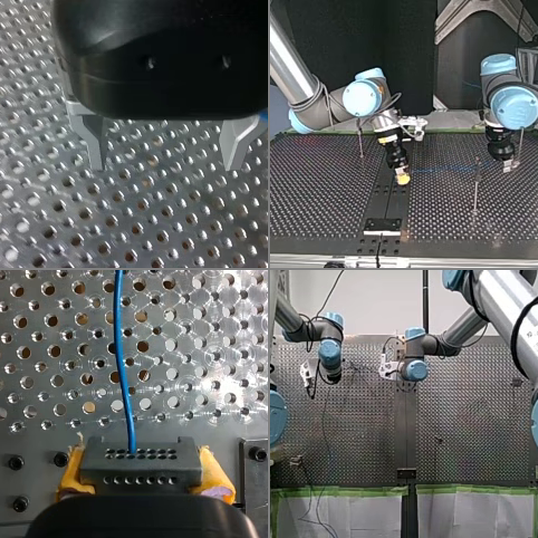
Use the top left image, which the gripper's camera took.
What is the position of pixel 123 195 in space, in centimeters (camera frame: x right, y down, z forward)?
(-0.8, 4.8, 26.5)

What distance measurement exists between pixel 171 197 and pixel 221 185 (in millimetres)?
46

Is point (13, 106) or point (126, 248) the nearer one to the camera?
point (126, 248)

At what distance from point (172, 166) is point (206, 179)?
30 mm

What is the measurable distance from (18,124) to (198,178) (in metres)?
0.155

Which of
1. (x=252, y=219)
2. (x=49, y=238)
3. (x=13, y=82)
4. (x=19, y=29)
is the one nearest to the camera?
(x=49, y=238)

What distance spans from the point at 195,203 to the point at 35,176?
128 millimetres

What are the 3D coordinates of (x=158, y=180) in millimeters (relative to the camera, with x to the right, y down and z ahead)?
(20, 38, 276)

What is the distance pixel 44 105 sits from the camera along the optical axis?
29.5 centimetres

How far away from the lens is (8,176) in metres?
0.258

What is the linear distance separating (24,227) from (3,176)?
4.3 centimetres

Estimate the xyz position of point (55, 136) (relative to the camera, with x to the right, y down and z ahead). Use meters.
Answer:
(-0.065, 0.002, 0.280)

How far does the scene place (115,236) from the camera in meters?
0.248

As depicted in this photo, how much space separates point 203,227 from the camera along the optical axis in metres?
0.262

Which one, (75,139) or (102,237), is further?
(75,139)

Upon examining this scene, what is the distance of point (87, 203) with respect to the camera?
25.7 cm

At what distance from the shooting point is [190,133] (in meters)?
0.304

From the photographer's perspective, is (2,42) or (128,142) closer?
(128,142)

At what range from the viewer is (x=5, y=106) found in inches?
11.34

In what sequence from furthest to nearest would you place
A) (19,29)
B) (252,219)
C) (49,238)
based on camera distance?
(19,29)
(252,219)
(49,238)

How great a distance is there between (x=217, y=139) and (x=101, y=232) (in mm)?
133

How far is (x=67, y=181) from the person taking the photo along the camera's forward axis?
0.266 metres

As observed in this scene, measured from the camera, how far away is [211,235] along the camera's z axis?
26.0cm
